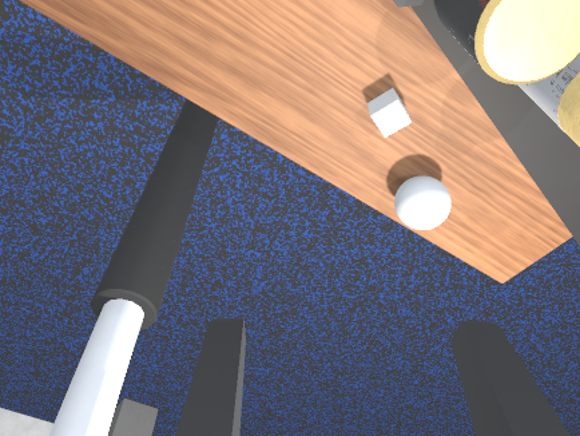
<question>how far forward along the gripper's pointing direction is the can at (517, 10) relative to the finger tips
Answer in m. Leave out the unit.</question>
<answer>0.216</answer>
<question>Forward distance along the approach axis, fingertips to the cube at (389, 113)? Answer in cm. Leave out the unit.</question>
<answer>29.7</answer>
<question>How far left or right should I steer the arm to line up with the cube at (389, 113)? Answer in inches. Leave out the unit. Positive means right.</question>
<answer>3.2</answer>
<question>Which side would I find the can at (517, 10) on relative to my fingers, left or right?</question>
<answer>right</answer>
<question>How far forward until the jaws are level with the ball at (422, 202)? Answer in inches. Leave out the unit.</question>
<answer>10.7</answer>
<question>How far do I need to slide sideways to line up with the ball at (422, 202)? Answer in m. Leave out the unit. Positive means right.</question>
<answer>0.122</answer>
